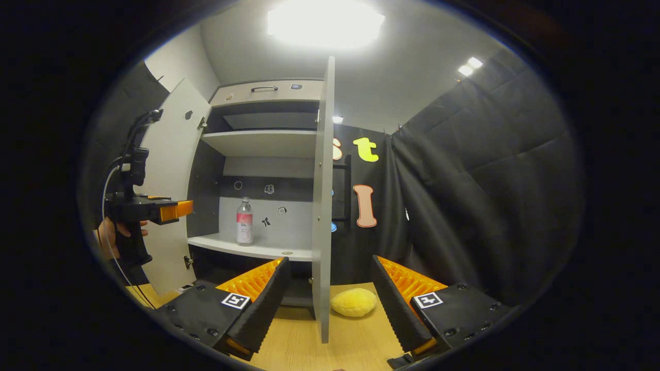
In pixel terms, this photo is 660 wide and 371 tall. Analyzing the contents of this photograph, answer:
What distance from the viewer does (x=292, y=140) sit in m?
0.56

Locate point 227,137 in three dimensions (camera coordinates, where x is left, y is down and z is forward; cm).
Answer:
(37.4, -21.0, 48.2)

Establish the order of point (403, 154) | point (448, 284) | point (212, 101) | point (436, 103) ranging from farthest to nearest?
point (403, 154)
point (436, 103)
point (448, 284)
point (212, 101)

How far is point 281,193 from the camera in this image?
27.91 inches

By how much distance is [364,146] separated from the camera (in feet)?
4.08

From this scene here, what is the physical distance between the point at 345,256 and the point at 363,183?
54.6 centimetres

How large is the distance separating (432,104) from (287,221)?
3.997 feet

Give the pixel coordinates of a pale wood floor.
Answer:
[309, 344]

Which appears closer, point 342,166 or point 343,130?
point 342,166

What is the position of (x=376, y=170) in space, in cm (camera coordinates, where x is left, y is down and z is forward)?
(-33.0, -15.2, 116.7)

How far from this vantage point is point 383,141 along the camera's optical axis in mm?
1320

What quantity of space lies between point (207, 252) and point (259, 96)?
2.519 feet

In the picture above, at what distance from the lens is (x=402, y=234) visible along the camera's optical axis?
3.320 feet

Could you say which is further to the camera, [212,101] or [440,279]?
[440,279]

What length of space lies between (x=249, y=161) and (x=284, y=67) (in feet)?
1.70

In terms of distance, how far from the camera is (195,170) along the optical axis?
449 millimetres

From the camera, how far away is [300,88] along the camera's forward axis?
527 mm

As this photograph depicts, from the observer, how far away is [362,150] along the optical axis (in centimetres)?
121.5
